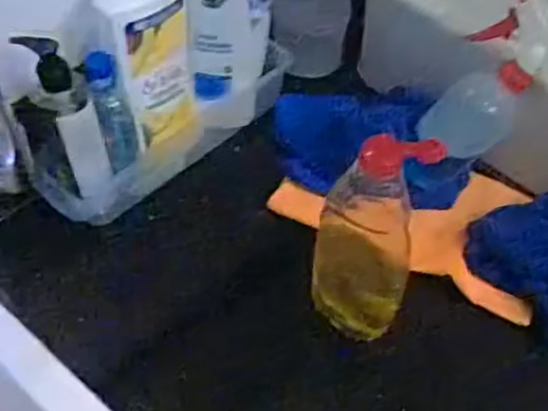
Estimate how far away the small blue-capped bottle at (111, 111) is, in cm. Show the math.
Edge pixels: (94, 51), (129, 165)
True size ≈ 11.0 cm
Size in the image = √((129 - 94)² + (165 - 51)²) = 119 px
Focal length ≈ 700 px
Distance = focal length · true size / size in the image = 700 · 11.0 / 119 = 64.7 cm
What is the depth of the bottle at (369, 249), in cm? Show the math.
Edge pixels: (394, 137), (338, 330)
True size ≈ 16.6 cm
Size in the image = √((394 - 338)² + (330 - 137)²) = 201 px
Distance = focal length · true size / size in the image = 700 · 16.6 / 201 = 57.8 cm
